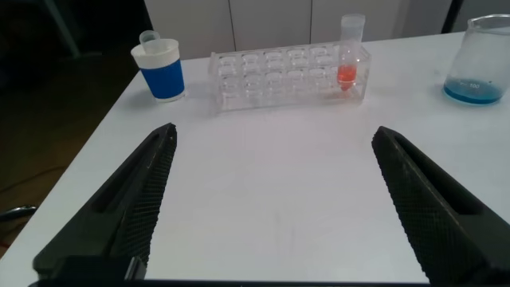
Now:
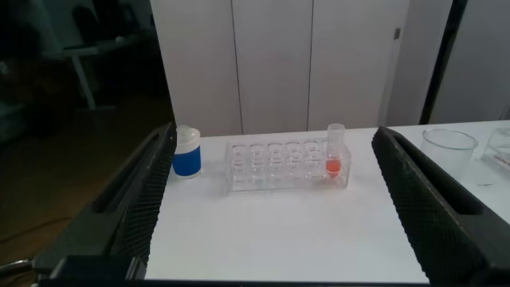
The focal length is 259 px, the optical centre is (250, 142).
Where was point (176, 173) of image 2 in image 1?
[154, 96]
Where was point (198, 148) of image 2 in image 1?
[177, 63]
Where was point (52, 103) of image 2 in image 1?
[32, 52]
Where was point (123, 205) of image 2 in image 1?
on the gripper
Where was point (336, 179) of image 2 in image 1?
[350, 92]
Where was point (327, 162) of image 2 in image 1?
[339, 69]
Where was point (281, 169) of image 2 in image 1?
[282, 80]
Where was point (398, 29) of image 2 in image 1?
out of view
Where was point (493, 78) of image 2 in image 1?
out of view
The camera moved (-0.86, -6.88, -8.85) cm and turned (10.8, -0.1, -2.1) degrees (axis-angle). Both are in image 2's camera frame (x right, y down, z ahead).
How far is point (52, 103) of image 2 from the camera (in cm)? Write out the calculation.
Same point in image 1: (32, 52)
Lens distortion: small
With the camera's turn undone = (32, 52) rotated by (-10.8, 0.1, 2.1) degrees = (46, 97)
Parallax in x = 46 − 52 = -6 px, too small to triangulate
Depth by eye ≈ 302.1 cm
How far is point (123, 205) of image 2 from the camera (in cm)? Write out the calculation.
Same point in image 1: it moves with the camera, so can't triangulate
Depth by eye ≈ 7.5 cm
